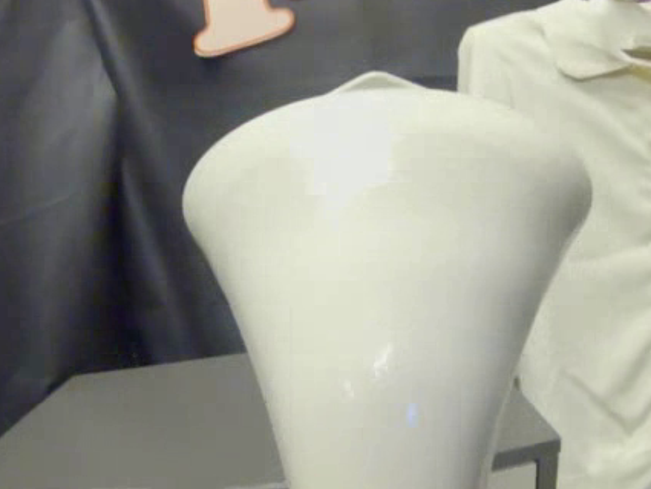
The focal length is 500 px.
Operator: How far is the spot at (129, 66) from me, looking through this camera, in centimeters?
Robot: It's roughly 72.0 cm from the lens.
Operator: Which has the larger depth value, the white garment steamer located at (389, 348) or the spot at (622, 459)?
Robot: My answer is the spot at (622, 459).
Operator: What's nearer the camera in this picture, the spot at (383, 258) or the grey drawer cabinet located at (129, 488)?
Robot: Going with the spot at (383, 258).
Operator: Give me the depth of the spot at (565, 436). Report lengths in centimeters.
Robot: About 39.4 cm from the camera.
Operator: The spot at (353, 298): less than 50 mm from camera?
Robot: No
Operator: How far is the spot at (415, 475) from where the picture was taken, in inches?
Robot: 3.6 in, roughly.
